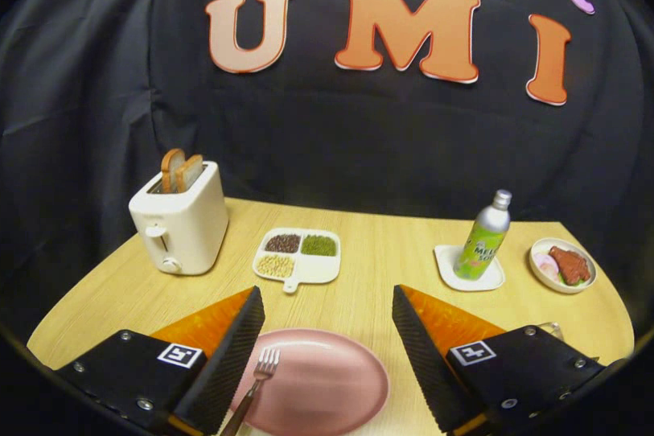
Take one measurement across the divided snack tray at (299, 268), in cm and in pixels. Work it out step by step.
Physical size ≈ 16.1 cm
Opposite edges: (252, 260), (339, 260)
Apparent size = 339 - 252 = 87 px
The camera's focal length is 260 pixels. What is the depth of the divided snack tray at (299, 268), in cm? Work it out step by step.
Distance from the camera = focal length * physical size / apparent size = 260 * 16.1 / 87 = 48.1 cm
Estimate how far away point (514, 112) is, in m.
0.532
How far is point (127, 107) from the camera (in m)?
0.638
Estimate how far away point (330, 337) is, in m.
0.289
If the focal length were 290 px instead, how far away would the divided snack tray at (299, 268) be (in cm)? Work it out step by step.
Distance from the camera = focal length * physical size / apparent size = 290 * 16.1 / 87 = 53.7 cm
